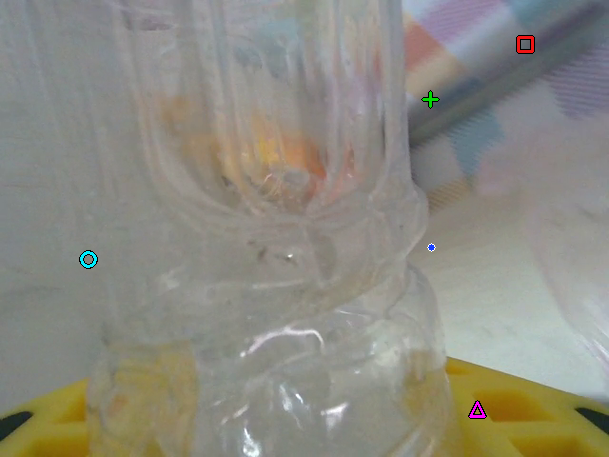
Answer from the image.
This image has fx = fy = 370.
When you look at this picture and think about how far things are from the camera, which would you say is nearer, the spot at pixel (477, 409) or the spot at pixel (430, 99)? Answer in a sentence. Between the spot at pixel (477, 409) and the spot at pixel (430, 99), the one closer to the camera is the spot at pixel (477, 409).
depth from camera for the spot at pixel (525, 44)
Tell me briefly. The depth of the spot at pixel (525, 44) is 578 mm.
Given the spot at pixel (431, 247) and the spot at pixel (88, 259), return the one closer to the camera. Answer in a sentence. Weighing the spot at pixel (431, 247) against the spot at pixel (88, 259) for camera distance, the nearer is the spot at pixel (88, 259).
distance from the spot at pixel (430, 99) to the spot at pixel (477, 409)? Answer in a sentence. The segment joining the spot at pixel (430, 99) and the spot at pixel (477, 409) has a length of 685 mm.
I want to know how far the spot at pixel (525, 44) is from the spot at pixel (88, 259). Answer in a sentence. The estimated distance from the spot at pixel (88, 259) to the spot at pixel (525, 44) is 670 mm.
